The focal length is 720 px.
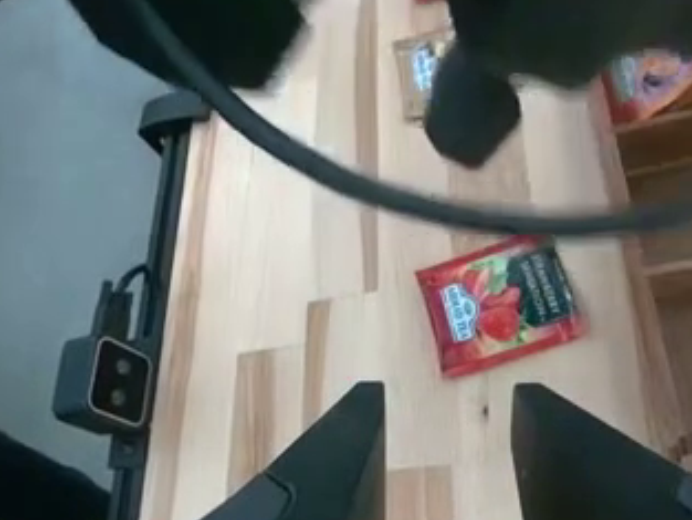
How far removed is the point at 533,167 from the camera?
15.87 inches

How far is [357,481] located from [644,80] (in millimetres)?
330

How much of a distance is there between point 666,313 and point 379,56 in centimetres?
26.0

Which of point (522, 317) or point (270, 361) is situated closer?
point (522, 317)

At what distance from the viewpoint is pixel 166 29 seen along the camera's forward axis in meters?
0.174

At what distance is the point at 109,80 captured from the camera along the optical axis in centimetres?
206.9

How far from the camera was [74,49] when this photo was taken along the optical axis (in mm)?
2207

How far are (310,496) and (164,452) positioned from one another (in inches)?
14.44

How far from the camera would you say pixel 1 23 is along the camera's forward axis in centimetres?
244.4

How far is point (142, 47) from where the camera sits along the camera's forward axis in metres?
0.180

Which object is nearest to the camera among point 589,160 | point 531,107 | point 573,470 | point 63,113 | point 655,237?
point 573,470

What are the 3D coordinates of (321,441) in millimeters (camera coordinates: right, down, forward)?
(-3, 21, 83)

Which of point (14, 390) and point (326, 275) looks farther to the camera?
point (14, 390)

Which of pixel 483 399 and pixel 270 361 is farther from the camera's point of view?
pixel 270 361

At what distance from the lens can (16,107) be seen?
2188 millimetres

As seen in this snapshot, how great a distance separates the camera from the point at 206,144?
51.2 cm

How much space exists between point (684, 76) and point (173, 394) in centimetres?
32.2

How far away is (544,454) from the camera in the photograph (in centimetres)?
8.6

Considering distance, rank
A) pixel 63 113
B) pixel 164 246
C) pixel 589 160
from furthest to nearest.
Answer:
pixel 63 113 > pixel 164 246 > pixel 589 160

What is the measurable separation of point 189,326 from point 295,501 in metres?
0.389

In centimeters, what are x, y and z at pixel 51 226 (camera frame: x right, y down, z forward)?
(-75.1, -8.3, 187.6)

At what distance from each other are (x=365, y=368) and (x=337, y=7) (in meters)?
0.278

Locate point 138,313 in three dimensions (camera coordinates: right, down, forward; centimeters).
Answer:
(-13.2, 3.4, 46.4)
